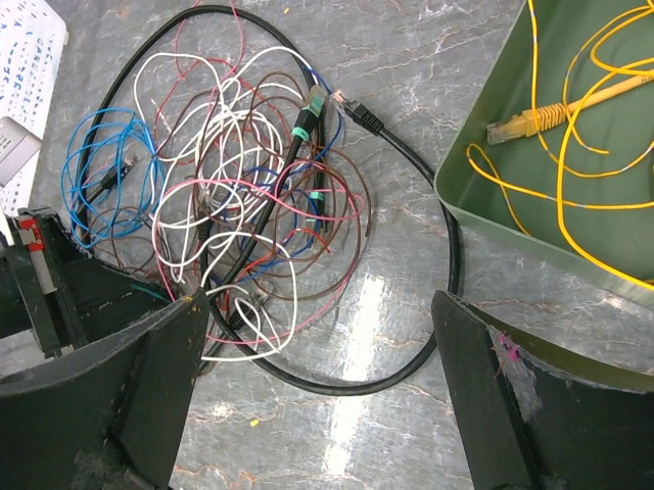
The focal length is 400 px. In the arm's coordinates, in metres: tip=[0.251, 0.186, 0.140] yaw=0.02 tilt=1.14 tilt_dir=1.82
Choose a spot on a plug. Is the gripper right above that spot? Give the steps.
Plug: at (352, 107)
Where the gripper would land: (408, 315)
Offset right in the image ≈ -0.025 m
Offset up in the image ≈ 0.142 m
Image right, in the arm's axes = (cos(yaw), sin(yaw)) = (cos(0.02), sin(0.02)) = (1.000, 0.020)
Image up, in the arm's axes = (-sin(yaw), cos(yaw)) = (-0.020, 1.000)
Move = offset right × image right + offset up × image up = -0.025 × (1.000, 0.020) + 0.142 × (-0.020, 1.000) = (-0.028, 0.141) m
Target = tip + move = (0.251, 0.186) + (-0.028, 0.141) = (0.223, 0.327) m
Length of the move = √((-0.028)² + 0.141²) = 0.144 m
Lined up (within 0.02 m)? 0.144 ≥ 0.02, so no
